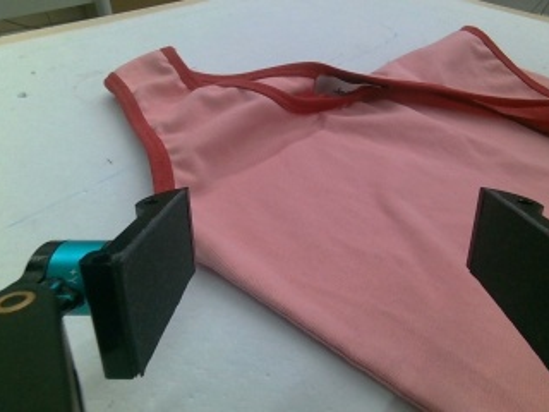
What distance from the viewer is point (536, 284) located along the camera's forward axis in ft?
0.245

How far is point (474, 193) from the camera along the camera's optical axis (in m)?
0.195

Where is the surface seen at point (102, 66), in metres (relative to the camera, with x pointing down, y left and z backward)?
(-0.105, 0.129, -0.288)

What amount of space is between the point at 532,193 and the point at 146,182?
20.7cm

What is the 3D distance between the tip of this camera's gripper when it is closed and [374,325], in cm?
4.6

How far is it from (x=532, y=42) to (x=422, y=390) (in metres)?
0.459

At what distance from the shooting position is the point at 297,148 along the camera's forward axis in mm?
218

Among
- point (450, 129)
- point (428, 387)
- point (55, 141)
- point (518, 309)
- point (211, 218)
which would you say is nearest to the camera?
point (518, 309)

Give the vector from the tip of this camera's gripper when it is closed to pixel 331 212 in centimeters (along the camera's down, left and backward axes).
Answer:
(-0.5, -1.1, -6.6)

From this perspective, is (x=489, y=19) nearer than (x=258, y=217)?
No

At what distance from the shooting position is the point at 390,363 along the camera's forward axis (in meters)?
0.124

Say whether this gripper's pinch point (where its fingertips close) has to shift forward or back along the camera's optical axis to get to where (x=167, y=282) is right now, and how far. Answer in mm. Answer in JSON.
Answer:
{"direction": "back", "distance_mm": 25}

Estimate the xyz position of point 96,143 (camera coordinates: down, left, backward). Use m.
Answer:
(-0.035, 0.098, -0.213)

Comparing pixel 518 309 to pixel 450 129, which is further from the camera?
pixel 450 129

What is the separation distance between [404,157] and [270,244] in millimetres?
107

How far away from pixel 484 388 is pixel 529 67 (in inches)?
13.75

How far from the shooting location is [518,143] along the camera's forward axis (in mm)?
234

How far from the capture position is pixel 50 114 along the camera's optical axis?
23.4cm

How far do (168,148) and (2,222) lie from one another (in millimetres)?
78

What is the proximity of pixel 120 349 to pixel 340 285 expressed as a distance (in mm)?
94

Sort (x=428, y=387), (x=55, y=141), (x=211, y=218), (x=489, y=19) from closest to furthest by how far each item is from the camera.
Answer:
(x=428, y=387) → (x=211, y=218) → (x=55, y=141) → (x=489, y=19)

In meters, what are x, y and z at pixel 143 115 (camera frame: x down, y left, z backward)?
(-0.052, 0.075, -0.218)

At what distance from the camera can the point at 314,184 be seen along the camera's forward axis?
194 mm

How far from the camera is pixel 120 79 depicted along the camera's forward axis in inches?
9.36

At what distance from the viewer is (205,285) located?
0.145m

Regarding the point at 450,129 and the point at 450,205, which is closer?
the point at 450,205

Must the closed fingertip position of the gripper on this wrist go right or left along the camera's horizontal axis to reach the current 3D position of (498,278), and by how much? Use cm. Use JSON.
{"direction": "right", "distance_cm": 3.8}
